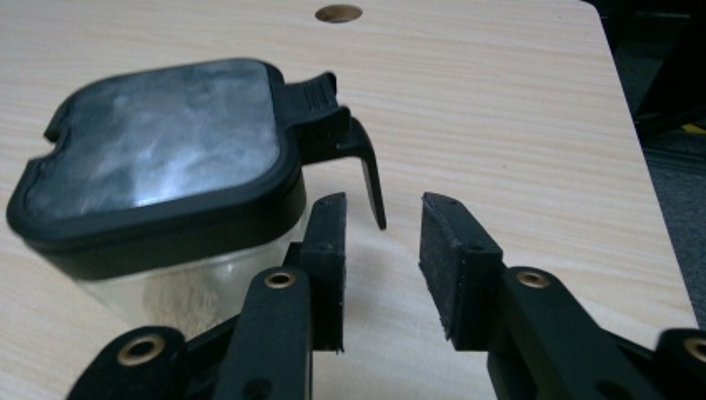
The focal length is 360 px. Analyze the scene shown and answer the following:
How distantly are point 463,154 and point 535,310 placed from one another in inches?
6.89

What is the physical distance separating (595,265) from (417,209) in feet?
0.288

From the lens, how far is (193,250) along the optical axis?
3.79 inches

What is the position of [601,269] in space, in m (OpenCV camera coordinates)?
(0.116, 0.033, 0.168)

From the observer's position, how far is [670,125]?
1.015 m

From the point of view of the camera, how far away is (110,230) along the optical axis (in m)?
0.085

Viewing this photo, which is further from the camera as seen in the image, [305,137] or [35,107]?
[35,107]

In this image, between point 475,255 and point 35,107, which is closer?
point 475,255

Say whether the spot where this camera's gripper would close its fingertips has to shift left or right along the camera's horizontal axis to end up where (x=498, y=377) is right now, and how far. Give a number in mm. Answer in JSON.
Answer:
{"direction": "right", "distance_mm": 19}

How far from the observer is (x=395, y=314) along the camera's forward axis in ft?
0.520

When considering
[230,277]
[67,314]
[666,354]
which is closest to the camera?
[666,354]

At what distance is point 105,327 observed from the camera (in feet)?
0.527

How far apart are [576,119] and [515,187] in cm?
8.5

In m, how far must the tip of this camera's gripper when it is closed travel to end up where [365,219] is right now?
0.082

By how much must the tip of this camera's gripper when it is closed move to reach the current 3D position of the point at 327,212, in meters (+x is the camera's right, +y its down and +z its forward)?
(-0.015, -0.003, -0.022)

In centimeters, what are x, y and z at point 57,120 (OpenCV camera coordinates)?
(-9.2, -2.5, 11.2)

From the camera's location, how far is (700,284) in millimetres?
764

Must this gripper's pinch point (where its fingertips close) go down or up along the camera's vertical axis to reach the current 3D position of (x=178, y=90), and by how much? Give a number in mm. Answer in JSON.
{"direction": "up", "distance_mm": 43}

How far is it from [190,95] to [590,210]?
7.76 inches

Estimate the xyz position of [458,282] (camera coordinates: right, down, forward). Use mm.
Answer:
(22, 17, 75)

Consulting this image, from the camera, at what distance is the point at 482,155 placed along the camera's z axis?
22.3 cm

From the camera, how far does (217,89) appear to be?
12.0 centimetres

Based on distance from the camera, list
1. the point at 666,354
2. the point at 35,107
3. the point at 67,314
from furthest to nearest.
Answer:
the point at 35,107 → the point at 67,314 → the point at 666,354

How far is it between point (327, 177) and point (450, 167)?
74 millimetres

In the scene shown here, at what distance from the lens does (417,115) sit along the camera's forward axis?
0.252 m

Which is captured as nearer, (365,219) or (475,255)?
(475,255)

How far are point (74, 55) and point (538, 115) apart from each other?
41.0 cm
